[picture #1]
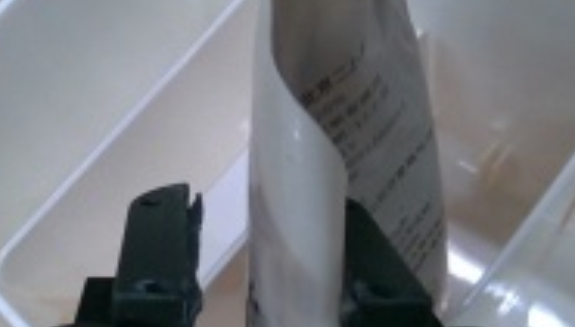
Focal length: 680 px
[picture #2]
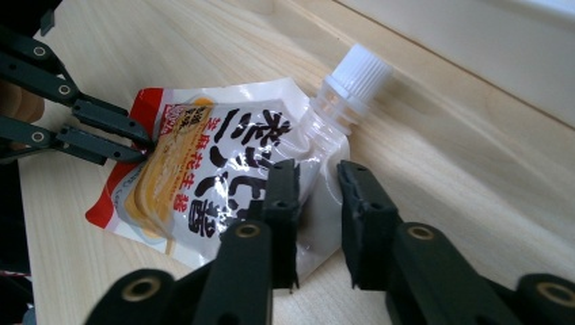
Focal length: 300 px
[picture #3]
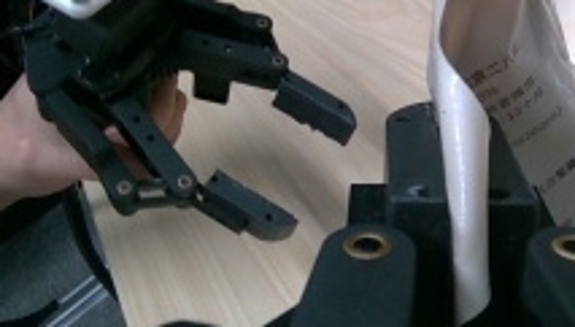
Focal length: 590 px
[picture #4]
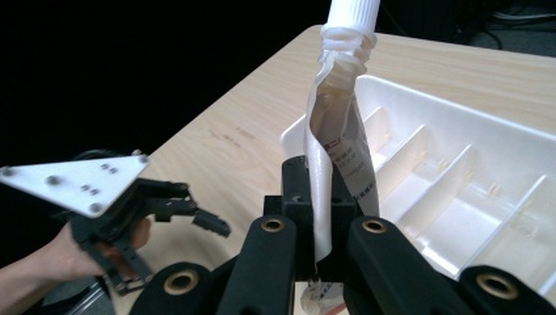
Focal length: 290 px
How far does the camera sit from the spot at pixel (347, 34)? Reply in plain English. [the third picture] The distance between the lens and the spot at pixel (347, 34) is 40.6 centimetres.
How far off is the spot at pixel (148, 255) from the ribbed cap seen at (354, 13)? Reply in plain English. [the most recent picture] In the real scene, the ribbed cap seen at (354, 13) and the spot at pixel (148, 255) are separated by 40.1 centimetres, point to point.
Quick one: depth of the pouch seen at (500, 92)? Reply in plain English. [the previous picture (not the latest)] Measured from the camera, the pouch seen at (500, 92) is 9.5 centimetres away.
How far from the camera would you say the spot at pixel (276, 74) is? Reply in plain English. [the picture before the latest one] The spot at pixel (276, 74) lies at roughly 26.9 centimetres from the camera.
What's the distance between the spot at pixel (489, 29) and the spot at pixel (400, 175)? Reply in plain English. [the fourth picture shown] The spot at pixel (400, 175) lies at a distance from the spot at pixel (489, 29) of about 150.9 centimetres.
